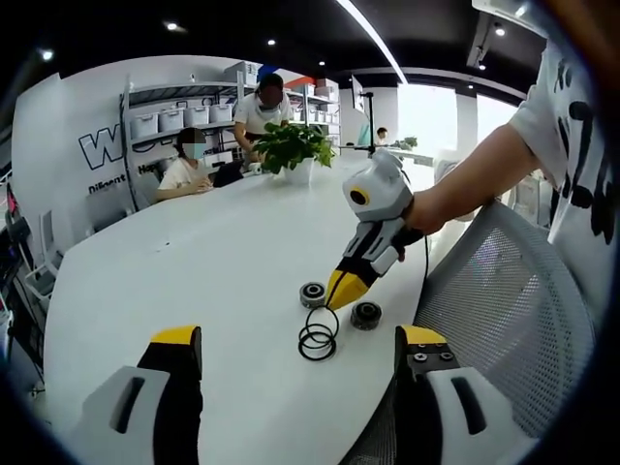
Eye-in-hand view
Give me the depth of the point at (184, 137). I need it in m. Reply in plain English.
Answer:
The point at (184, 137) appears at a camera distance of 1.053 metres.
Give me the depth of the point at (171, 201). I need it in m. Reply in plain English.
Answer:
The point at (171, 201) appears at a camera distance of 0.885 metres.
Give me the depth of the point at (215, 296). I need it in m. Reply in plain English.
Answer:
The point at (215, 296) appears at a camera distance of 0.316 metres.
